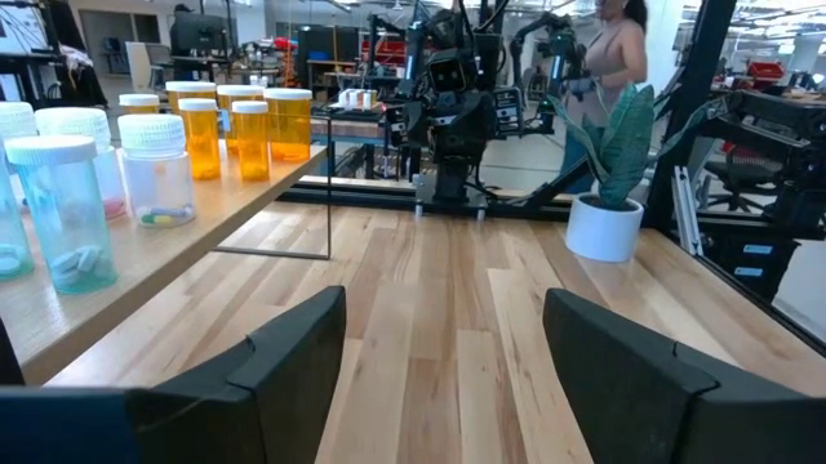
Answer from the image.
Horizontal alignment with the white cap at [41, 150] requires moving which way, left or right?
I'm going with left.
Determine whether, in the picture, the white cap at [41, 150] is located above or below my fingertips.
The white cap at [41, 150] appears above the fingertips in the picture.
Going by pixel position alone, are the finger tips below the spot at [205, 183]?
Yes.
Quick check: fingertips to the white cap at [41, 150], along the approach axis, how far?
Looks like 2.1 inches.
